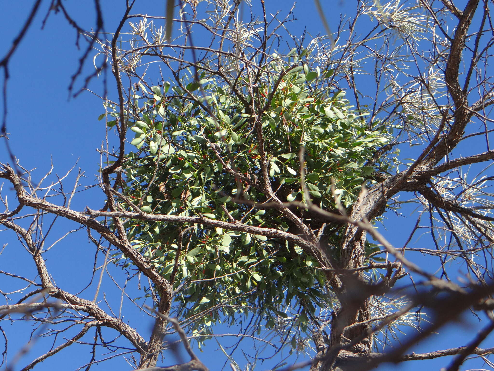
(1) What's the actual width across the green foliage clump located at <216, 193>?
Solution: 0.88 m
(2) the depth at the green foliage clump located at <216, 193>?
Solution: 1.93 m
